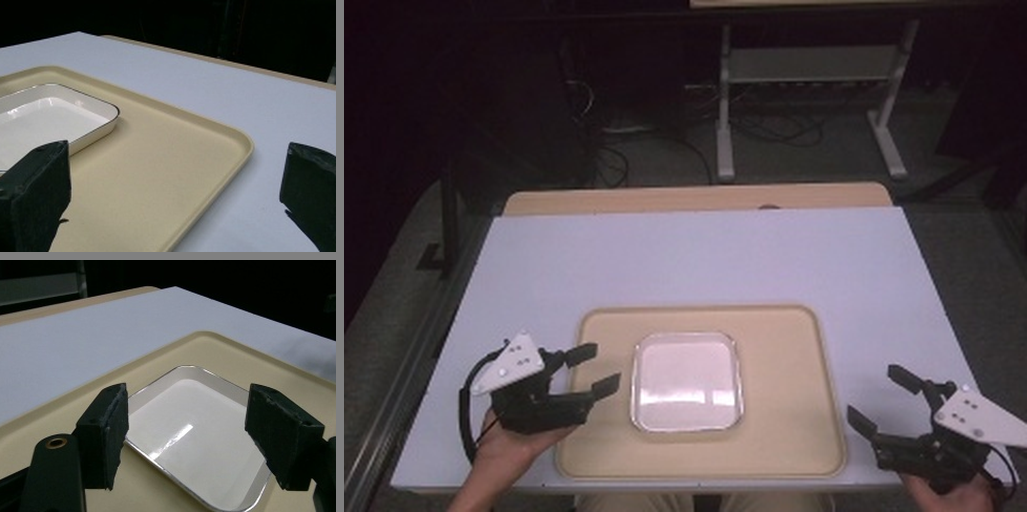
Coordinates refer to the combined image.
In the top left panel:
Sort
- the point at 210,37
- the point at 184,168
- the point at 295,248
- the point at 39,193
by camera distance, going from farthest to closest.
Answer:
the point at 210,37
the point at 184,168
the point at 295,248
the point at 39,193

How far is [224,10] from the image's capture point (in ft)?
5.464

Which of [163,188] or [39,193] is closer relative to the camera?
[39,193]

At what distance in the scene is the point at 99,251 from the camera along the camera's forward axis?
183 mm

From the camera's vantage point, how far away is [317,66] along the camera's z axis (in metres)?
1.641

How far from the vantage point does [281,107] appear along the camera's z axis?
0.391 m

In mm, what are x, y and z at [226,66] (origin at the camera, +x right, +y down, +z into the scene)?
(111, -115, 535)

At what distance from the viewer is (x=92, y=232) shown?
196mm

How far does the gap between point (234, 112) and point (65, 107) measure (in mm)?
226

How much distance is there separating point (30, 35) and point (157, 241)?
1057mm

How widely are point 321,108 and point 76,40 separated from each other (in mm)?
548

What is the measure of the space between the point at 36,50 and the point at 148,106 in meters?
0.378

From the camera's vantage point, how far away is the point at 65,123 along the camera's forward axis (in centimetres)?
32.1

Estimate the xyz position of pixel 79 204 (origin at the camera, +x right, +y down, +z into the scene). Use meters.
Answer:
(-0.073, 0.065, 0.217)

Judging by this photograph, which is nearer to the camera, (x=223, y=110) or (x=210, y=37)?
(x=223, y=110)

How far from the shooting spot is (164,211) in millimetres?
216

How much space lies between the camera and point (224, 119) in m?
0.353
